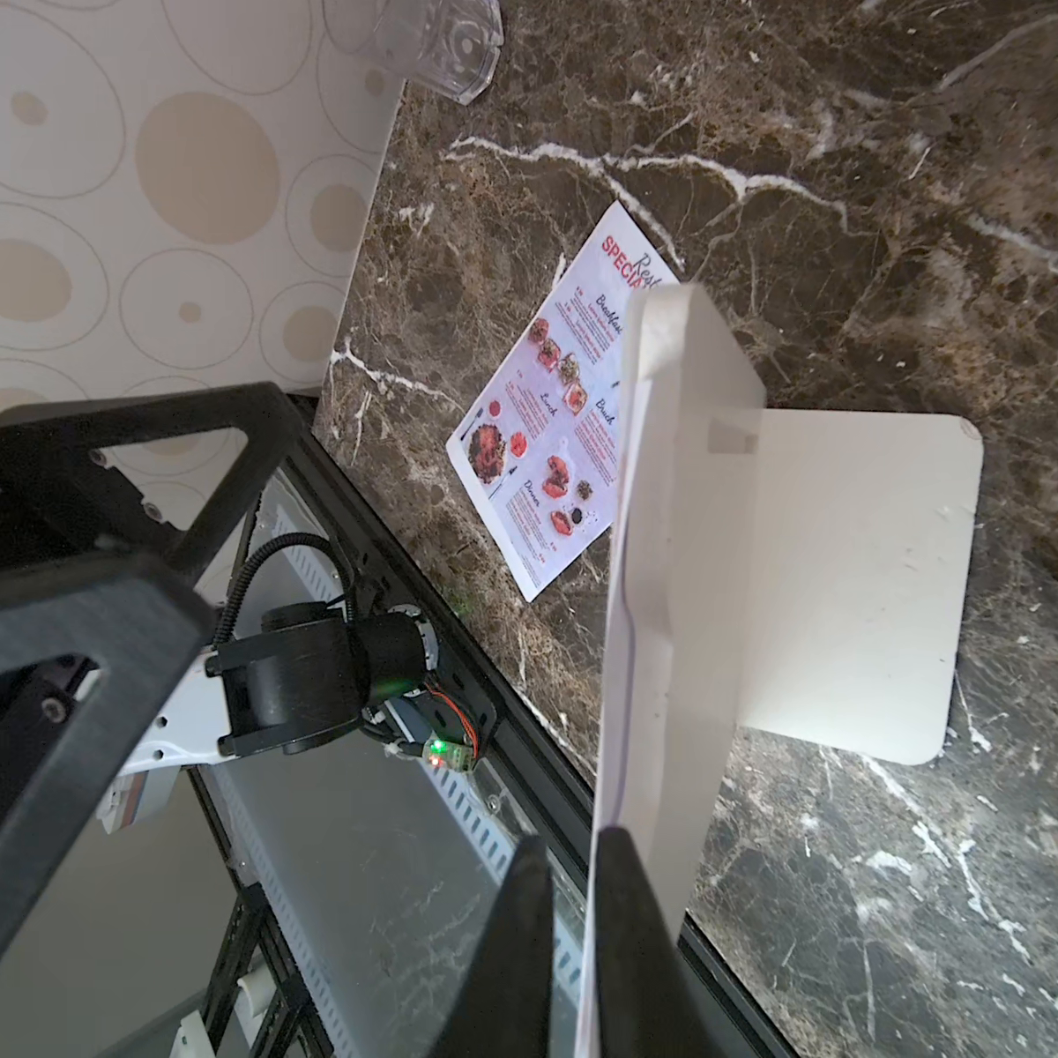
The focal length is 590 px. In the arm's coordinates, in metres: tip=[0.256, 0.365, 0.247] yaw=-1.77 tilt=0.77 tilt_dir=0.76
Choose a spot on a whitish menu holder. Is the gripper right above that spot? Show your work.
Whitish menu holder: pixel (795, 523)
Going straight down, the gripper lands at: (881, 625)
Error right in the image ≈ -0.039 m
Error up in the image ≈ 0.042 m
Image right, in the arm's axes = (cos(yaw), sin(yaw)) = (cos(-1.77), sin(-1.77)) = (-0.198, -0.980)
Image up, in the arm's axes = (-sin(yaw), cos(yaw)) = (0.980, -0.198)
Move = error right · image right + error up · image up = -0.039 · (-0.198, -0.980) + 0.042 · (0.980, -0.198) = (0.049, 0.030) m
New position = tip + move = (0.256, 0.365) + (0.049, 0.030) = (0.305, 0.395) m
Distance to move = √(0.049² + 0.030²) = 0.057 m
Lined up (within 0.02 m)? 0.057 ≥ 0.02, so no
